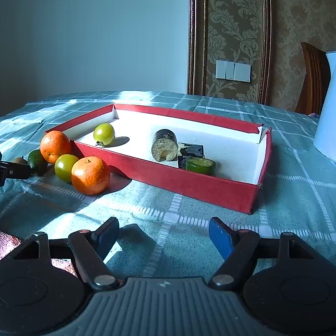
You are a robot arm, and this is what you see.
**Question:** Please work out how wide the green tomato at (104, 133) is. A rough figure will do.
**Answer:** 0.03 meters

**Question:** please estimate depth for the green slice at (200, 165)
A rough figure will do.
**Answer:** 0.20 meters

**Question:** What's the spatial distance between the green tomato at (104, 133) and the green slice at (200, 165)? A rough figure will do.
**Answer:** 0.16 meters

**Question:** Which one's nearer, the red tray at (193, 186) or the green tomato at (104, 133)?
**Answer:** the red tray

